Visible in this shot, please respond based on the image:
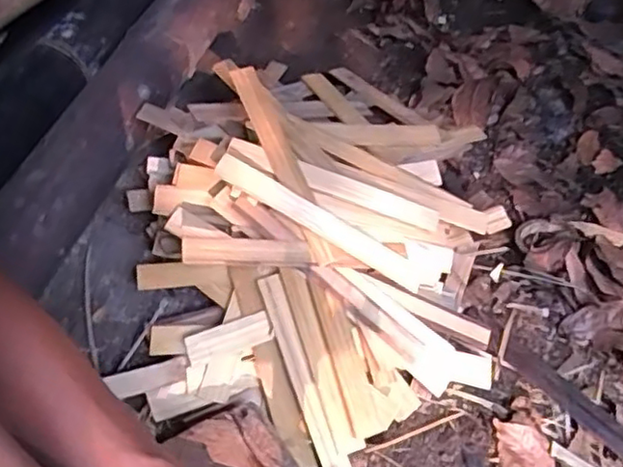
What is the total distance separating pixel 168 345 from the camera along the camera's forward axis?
2.066 feet

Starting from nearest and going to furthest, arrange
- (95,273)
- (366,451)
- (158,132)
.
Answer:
1. (366,451)
2. (95,273)
3. (158,132)

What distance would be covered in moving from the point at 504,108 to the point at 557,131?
0.267 ft

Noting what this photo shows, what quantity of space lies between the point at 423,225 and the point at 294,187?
0.140m

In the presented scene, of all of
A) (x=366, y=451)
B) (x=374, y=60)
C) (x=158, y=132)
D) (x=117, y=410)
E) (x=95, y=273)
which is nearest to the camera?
(x=117, y=410)

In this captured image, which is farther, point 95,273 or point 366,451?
point 95,273

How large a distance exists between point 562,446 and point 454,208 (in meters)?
0.253

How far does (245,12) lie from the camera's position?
105.9 centimetres

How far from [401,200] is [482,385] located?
20.2cm

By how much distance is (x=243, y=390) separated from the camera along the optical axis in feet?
2.059

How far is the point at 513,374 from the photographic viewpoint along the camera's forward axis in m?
0.669

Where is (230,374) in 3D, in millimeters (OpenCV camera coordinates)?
(-77, 134, 626)

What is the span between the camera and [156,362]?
0.627 meters

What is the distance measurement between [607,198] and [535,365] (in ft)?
0.928

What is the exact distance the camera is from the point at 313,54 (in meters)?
1.046

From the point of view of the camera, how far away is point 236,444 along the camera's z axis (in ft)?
1.825

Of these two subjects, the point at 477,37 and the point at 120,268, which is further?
the point at 477,37

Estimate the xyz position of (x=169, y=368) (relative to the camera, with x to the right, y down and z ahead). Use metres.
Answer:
(-0.135, 0.127, 0.624)

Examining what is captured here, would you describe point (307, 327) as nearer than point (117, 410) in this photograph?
No

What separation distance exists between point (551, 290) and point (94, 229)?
0.521 meters

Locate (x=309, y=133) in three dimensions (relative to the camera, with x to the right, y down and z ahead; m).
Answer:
(-0.003, -0.111, 0.734)

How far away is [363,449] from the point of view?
59.9cm

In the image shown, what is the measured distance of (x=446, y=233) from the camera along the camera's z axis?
698 millimetres
